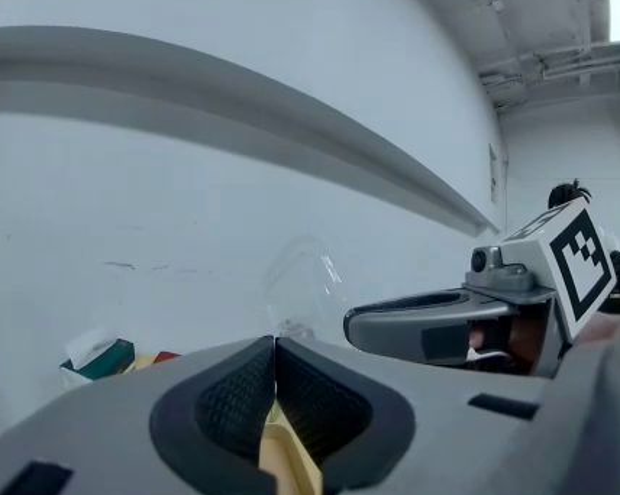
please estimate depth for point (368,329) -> 14 cm
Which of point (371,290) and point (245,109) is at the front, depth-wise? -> point (245,109)
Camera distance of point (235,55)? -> 35 cm
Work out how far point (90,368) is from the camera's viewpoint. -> 25 cm
